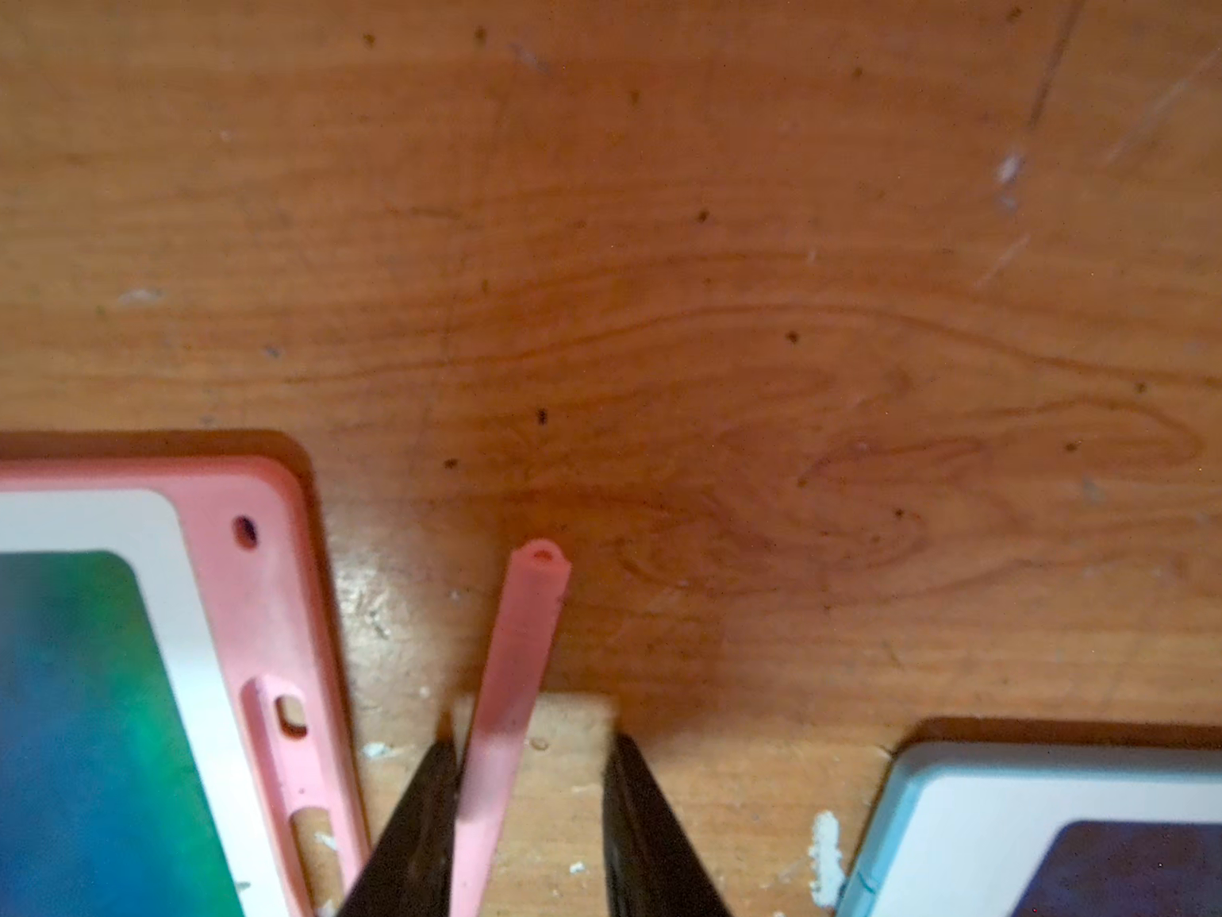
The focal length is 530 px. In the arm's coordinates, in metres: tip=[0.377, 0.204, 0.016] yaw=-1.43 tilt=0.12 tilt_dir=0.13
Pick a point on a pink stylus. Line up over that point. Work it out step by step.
Pink stylus: pixel (540, 567)
Spot straight below the gripper: (539, 769)
Gap right in the image ≈ 0.000 m
Gap up in the image ≈ 0.039 m
Image right, in the arm's axes = (cos(yaw), sin(yaw)) = (cos(-1.43), sin(-1.43)) = (0.140, -0.990)
Image up, in the arm's axes = (-sin(yaw), cos(yaw)) = (0.990, 0.140)
Move = gap right × image right + gap up × image up = 0.000 × (0.140, -0.990) + 0.039 × (0.990, 0.140) = (0.039, 0.005) m
Goal = tip + move = (0.377, 0.204) + (0.039, 0.005) = (0.416, 0.209) m
Length of the move = √(0.039² + 0.005²) = 0.039 m
Lined up already (within 0.02 m)? 0.039 ≥ 0.02, so no
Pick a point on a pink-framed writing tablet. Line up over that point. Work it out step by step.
Pink-framed writing tablet: pixel (59, 629)
Spot straight below the gripper: (539, 769)
Gap right in the image ≈ -0.075 m
Gap up in the image ≈ 0.030 m
Image right, in the arm's axes = (cos(yaw), sin(yaw)) = (cos(-1.43), sin(-1.43)) = (0.140, -0.990)
Image up, in the arm's axes = (-sin(yaw), cos(yaw)) = (0.990, 0.140)
Move = gap right × image right + gap up × image up = -0.075 × (0.140, -0.990) + 0.030 × (0.990, 0.140) = (0.019, 0.078) m
Goal = tip + move = (0.377, 0.204) + (0.019, 0.078) = (0.396, 0.282) m
Length of the move = √(0.019² + 0.078²) = 0.080 m
Lined up already (within 0.02 m)? 0.080 ≥ 0.02, so no
